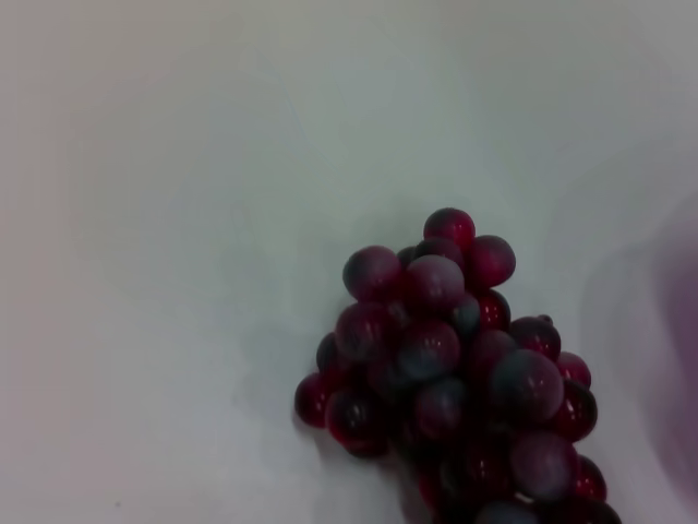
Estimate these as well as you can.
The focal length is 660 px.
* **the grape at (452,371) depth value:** 19.2 cm
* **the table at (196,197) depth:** 26.6 cm
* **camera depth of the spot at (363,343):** 19.4 cm
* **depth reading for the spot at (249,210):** 26.5 cm
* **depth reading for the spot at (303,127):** 28.6 cm
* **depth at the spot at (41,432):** 21.9 cm
